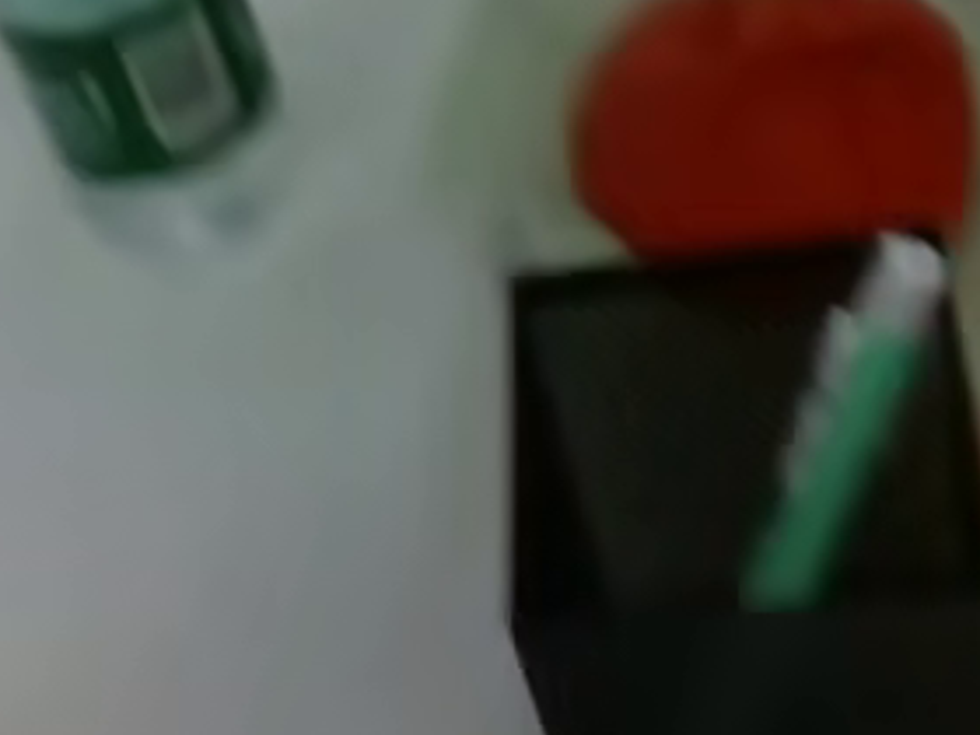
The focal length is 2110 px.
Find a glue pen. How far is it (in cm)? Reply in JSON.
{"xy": [873, 337], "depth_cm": 33.5}
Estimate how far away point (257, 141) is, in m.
0.527
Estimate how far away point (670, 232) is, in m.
0.445
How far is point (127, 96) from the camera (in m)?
0.493
